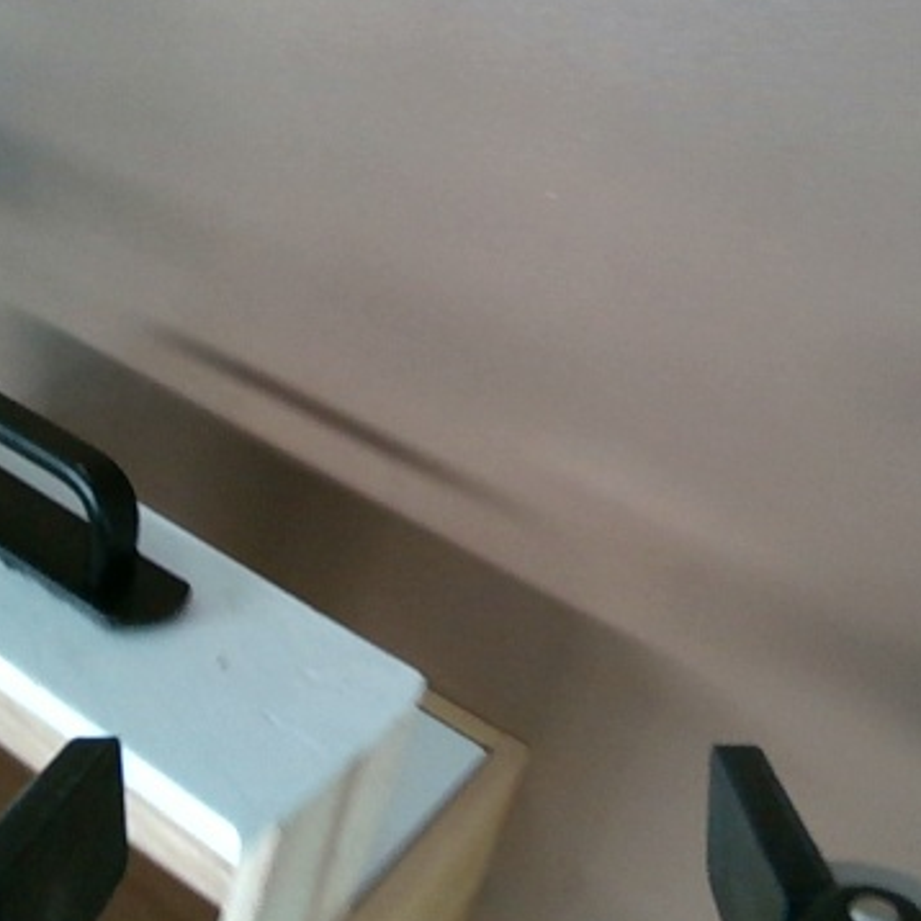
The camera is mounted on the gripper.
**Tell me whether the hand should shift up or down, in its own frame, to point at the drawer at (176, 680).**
down

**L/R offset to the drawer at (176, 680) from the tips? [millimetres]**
left: 69

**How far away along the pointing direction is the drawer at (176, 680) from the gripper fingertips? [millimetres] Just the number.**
90

